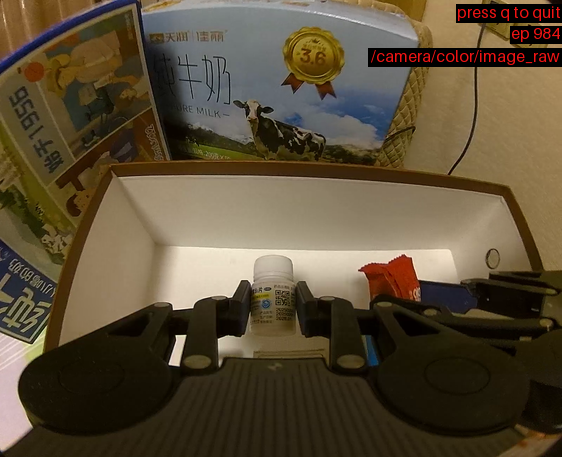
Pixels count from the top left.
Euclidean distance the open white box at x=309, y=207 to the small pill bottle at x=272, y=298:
67 mm.
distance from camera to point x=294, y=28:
126 mm.
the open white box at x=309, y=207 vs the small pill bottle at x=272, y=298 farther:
The open white box.
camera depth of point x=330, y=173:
143 mm.
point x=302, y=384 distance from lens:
53 mm.
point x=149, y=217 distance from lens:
178 mm.
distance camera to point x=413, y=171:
142 mm.
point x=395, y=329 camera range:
72 mm.
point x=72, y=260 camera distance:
105 mm.
